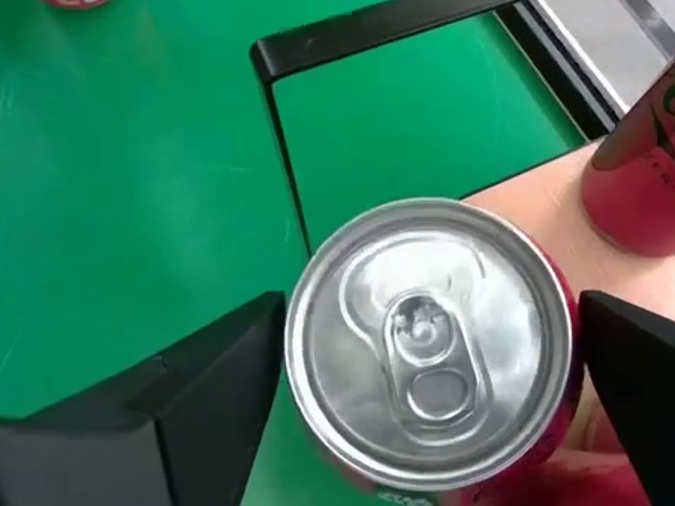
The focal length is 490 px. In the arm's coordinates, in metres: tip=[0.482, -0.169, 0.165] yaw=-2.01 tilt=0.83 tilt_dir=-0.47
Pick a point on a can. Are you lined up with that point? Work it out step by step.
Can: at (430, 360)
Where the gripper would land, going straight down: (443, 317)
Offset right in the picture ≈ -0.005 m
Offset up in the picture ≈ -0.013 m
Picture right, in the arm's axes = (cos(yaw), sin(yaw)) = (cos(-2.01), sin(-2.01)) = (-0.425, -0.905)
Picture up, in the arm's axes = (-sin(yaw), cos(yaw)) = (0.905, -0.425)
Move = offset right × picture right + offset up × picture up = -0.005 × (-0.425, -0.905) + (-0.013) × (0.905, -0.425) = (-0.010, 0.010) m
Target = tip + move = (0.482, -0.169) + (-0.010, 0.010) = (0.472, -0.159) m
Distance to move = √((-0.010)² + 0.010²) = 0.014 m
Lined up (within 0.02 m)? 0.014 < 0.02, so yes
